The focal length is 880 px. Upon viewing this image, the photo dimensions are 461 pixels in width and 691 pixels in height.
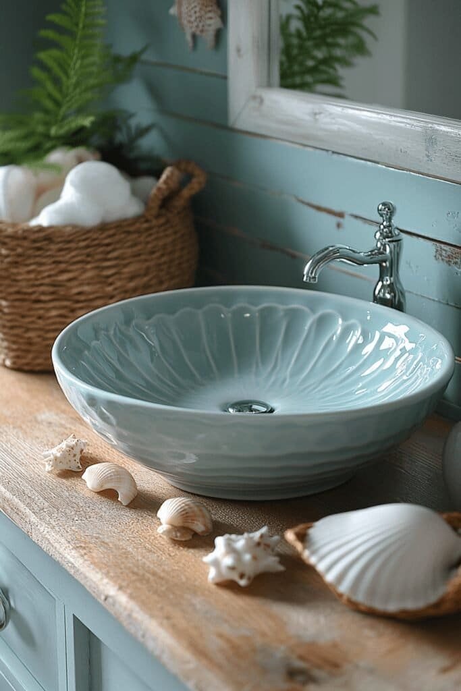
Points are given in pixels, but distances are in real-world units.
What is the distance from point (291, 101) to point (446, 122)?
0.27 meters

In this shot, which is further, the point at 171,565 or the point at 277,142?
the point at 277,142

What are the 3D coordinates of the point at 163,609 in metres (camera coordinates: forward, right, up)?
(0.70, -0.05, -0.21)

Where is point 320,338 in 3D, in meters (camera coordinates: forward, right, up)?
(1.06, 0.11, 0.01)

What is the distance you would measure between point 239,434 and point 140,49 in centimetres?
94

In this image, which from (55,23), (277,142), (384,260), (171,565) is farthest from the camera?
(55,23)

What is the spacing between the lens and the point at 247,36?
1225 mm

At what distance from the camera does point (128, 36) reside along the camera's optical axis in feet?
4.93

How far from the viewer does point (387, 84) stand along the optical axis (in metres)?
1.05

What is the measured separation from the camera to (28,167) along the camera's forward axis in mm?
1248

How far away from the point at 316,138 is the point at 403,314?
0.96 ft

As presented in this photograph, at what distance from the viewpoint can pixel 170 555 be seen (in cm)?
79

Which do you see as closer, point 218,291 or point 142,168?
point 218,291

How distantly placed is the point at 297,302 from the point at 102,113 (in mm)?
526

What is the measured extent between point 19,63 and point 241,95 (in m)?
0.52

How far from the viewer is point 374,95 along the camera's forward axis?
3.52 ft

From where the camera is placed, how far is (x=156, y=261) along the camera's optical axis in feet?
4.09

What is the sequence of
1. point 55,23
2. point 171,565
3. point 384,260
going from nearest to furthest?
point 171,565 → point 384,260 → point 55,23

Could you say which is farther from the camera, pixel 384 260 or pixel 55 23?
pixel 55 23

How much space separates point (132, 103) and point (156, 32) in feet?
0.48

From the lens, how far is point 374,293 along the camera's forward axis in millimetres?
1055

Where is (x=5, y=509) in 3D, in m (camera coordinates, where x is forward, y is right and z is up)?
(0.90, -0.23, -0.17)

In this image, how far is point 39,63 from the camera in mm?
1582
